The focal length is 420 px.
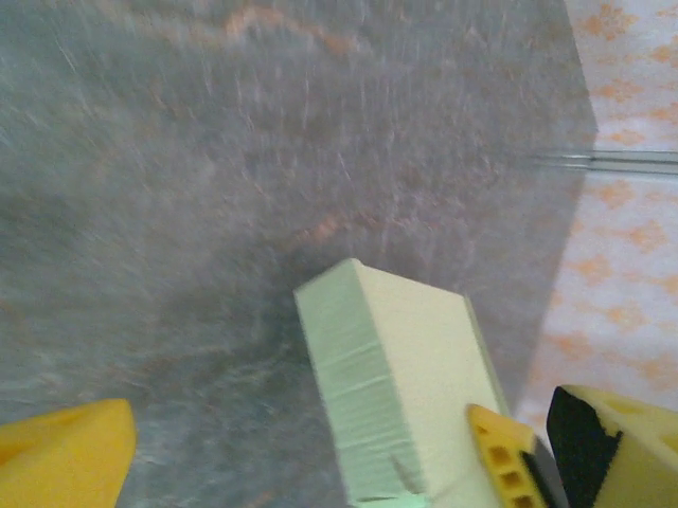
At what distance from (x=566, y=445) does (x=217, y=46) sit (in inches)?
7.19

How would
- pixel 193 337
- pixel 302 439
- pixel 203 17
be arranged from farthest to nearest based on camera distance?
pixel 302 439 > pixel 193 337 > pixel 203 17

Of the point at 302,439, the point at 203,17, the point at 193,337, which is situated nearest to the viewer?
the point at 203,17

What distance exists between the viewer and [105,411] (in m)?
0.080

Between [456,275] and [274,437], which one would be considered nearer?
[274,437]

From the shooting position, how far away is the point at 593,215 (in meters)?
0.750

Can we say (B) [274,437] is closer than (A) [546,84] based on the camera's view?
Yes

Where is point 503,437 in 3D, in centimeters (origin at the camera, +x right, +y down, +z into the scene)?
(9.0, 9.6, 21.8)

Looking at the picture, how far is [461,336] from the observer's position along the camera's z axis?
0.913ft

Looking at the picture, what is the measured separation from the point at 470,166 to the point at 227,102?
0.249m

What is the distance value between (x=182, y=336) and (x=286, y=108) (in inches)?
4.73

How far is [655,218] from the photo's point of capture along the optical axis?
693 millimetres

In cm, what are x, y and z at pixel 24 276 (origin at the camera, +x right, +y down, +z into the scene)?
(-10.5, 0.7, 14.0)

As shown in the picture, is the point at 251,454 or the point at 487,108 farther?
the point at 487,108

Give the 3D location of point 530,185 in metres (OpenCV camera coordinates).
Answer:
(0.233, -0.082, 0.492)

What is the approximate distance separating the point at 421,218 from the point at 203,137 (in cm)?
19.1

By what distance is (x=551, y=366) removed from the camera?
72.6 cm

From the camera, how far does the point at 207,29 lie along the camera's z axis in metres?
0.169

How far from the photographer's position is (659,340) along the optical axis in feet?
2.117

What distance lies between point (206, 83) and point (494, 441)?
0.225 meters

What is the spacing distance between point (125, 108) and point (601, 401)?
169 millimetres

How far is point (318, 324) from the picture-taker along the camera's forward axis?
0.198m

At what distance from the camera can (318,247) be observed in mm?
244
